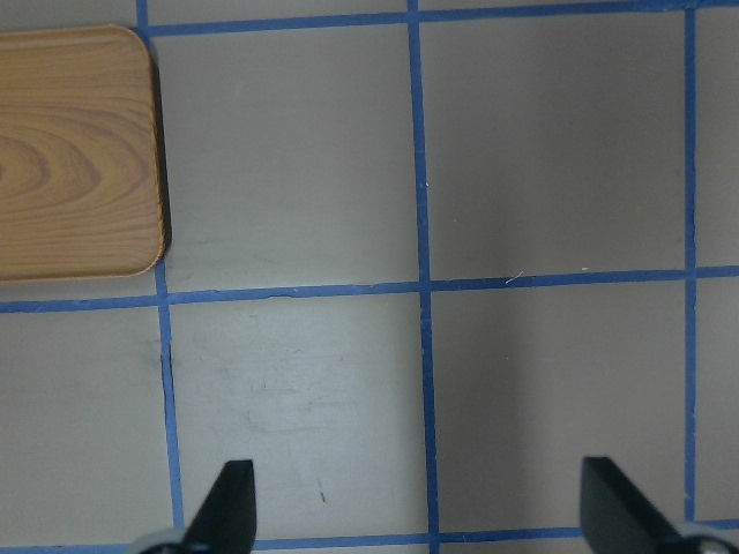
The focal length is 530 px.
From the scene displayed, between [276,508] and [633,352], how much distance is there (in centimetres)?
36.3

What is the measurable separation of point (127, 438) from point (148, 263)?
167mm

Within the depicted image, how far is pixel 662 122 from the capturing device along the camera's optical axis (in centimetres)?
47.5

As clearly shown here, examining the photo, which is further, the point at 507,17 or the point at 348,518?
the point at 348,518

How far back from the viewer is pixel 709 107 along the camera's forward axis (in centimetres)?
47.3

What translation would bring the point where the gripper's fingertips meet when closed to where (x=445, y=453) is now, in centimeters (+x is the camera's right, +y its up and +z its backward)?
(5.4, -10.7, -33.9)

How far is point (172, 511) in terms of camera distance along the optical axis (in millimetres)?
507

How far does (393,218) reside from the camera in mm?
484

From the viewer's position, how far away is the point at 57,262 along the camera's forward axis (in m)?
0.488

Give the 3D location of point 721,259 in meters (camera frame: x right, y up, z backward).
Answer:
(0.314, 0.015, -0.483)

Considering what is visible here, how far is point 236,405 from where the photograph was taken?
49.9cm

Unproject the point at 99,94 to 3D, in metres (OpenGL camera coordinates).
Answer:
(-0.246, 0.163, -0.477)

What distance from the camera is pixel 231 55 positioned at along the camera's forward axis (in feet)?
1.563

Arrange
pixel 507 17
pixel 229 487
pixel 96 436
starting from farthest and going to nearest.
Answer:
pixel 96 436 > pixel 507 17 > pixel 229 487

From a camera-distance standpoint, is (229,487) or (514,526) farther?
(514,526)

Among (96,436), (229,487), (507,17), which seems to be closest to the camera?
(229,487)

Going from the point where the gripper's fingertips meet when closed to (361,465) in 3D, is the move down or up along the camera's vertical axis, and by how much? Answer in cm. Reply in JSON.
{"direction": "down", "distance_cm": 12.0}

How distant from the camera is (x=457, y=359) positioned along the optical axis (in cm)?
49.3

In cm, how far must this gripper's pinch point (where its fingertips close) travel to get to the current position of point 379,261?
33.5

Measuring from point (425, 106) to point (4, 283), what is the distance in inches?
16.39

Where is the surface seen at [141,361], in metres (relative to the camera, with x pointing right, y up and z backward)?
(-0.217, -0.080, -0.497)

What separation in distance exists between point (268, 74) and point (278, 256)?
0.163 m

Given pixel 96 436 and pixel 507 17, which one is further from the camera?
pixel 96 436

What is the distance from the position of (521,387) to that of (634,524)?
389 mm

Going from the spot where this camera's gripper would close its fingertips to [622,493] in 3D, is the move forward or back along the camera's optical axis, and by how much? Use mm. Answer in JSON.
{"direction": "back", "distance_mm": 36}

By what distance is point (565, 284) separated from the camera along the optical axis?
19.14 inches

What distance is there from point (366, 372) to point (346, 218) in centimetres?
14.3
